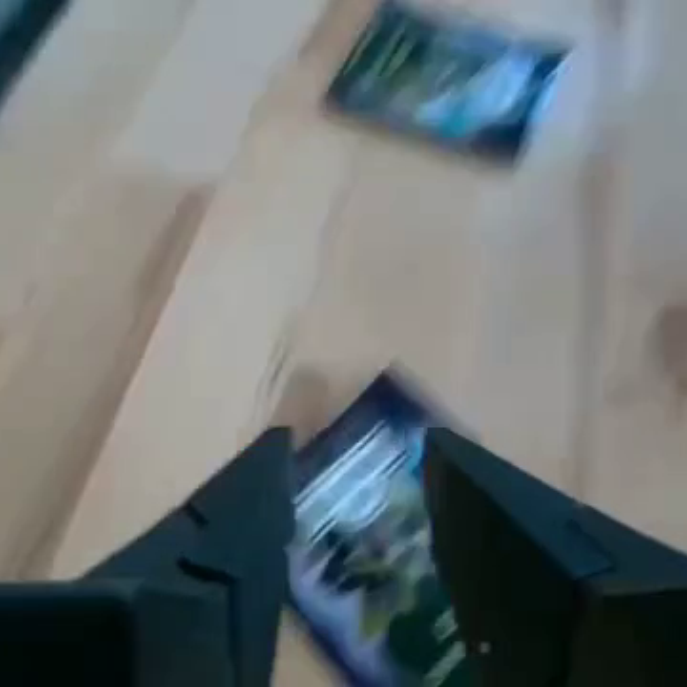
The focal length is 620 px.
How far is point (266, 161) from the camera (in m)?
0.21
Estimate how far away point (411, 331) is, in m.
0.19
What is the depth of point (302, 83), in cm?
23.2
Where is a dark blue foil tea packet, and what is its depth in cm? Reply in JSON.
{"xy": [443, 79], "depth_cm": 22.8}
